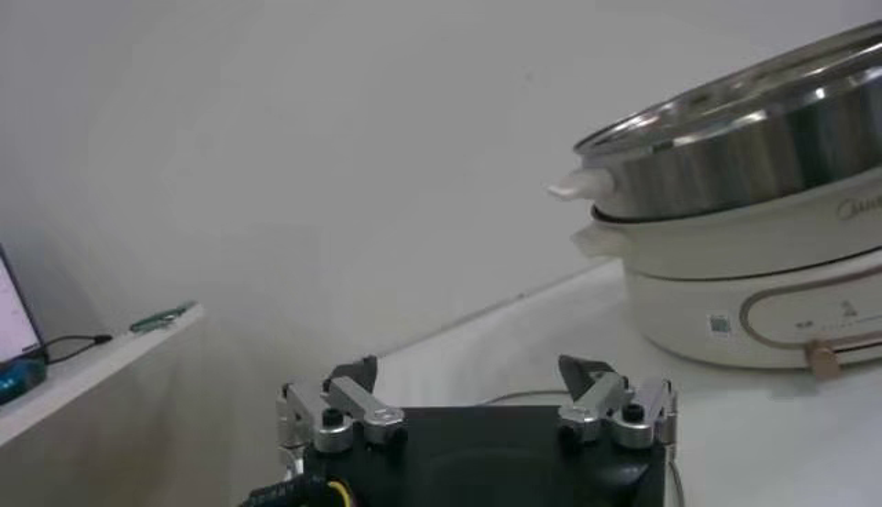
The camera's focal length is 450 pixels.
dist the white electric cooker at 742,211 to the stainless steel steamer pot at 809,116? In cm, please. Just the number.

7

